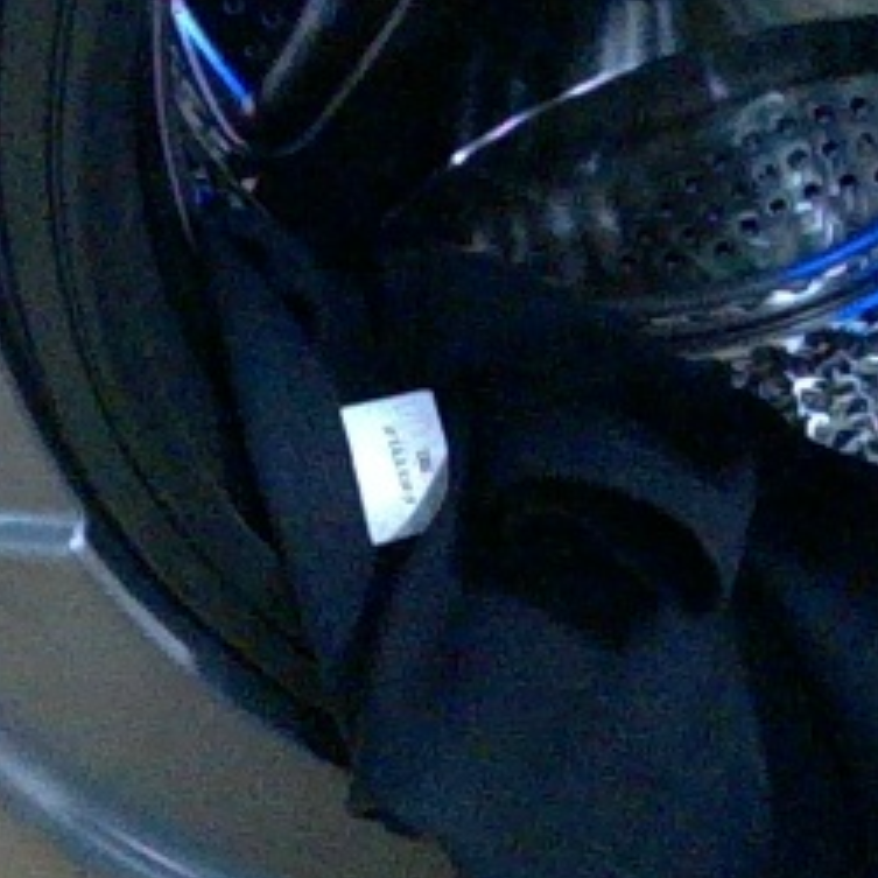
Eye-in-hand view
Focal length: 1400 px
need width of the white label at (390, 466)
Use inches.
Approx. 1.0 inches

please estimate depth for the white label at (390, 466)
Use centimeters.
Approx. 35.6 centimeters

